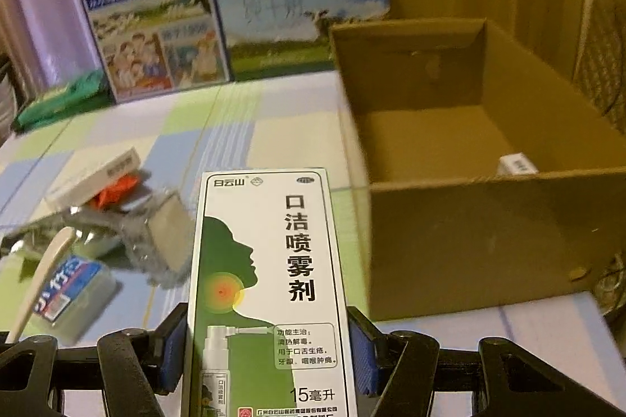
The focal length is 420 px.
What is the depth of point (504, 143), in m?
0.460
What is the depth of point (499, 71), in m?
0.443
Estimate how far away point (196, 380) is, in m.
0.101
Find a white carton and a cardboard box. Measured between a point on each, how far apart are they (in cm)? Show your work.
White carton: at (269, 356), depth ≈ 10.6 cm
Cardboard box: at (444, 97), depth ≈ 52.4 cm
Offset across the image ≈ 31.3 cm
Depth offset = 52.4 - 10.6 = 41.8 cm
Total distance = sqrt(offset across the image^2 + depth offset^2) = sqrt(31.3^2 + 41.8^2) = 52.2 cm
